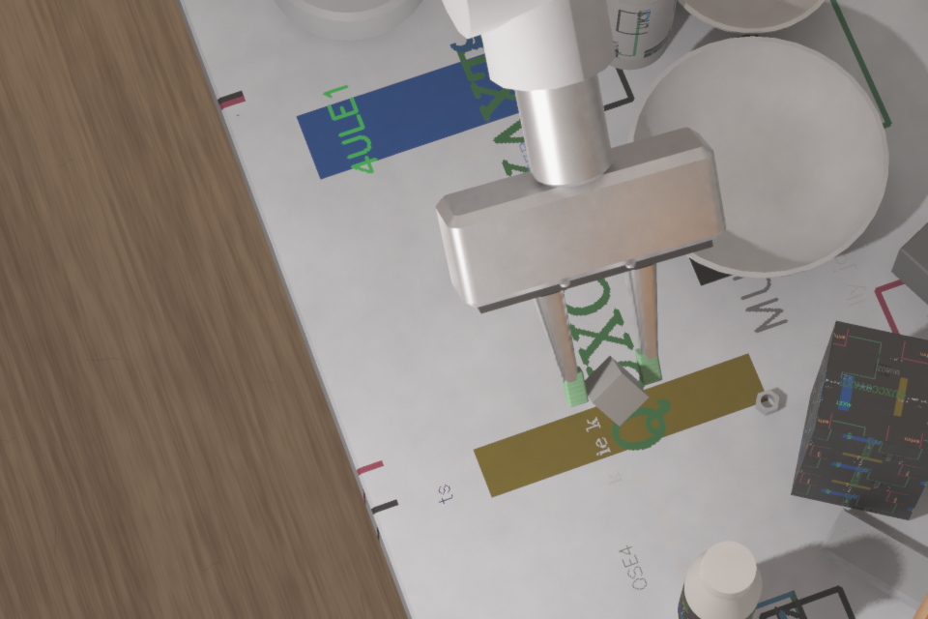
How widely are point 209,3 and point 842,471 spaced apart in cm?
49.9

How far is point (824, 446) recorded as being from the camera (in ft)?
5.904

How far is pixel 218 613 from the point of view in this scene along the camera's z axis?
2521 millimetres

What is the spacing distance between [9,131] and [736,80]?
34.72 inches

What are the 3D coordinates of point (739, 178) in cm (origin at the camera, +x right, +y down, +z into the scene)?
(16.8, -8.0, 195.9)

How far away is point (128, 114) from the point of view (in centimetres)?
267.0

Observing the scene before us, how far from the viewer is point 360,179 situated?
77.18 inches

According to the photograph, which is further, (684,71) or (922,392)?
(684,71)

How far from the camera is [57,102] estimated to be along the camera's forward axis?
2.673 metres

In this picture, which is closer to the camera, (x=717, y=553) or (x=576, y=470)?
(x=717, y=553)

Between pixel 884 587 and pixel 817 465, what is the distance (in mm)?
89

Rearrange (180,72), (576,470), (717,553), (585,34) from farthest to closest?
(180,72) > (576,470) > (717,553) > (585,34)

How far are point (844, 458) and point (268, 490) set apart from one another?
83.5 centimetres

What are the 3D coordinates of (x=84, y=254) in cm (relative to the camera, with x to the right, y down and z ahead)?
(-31.0, -4.5, 262.5)

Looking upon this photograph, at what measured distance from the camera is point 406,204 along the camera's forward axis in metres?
1.955

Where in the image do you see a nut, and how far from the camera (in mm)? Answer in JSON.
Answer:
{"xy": [769, 396], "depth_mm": 1910}

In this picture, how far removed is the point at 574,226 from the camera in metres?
1.551

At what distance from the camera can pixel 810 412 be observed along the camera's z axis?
6.118 feet

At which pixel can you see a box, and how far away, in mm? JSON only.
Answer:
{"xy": [867, 424], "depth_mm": 1774}
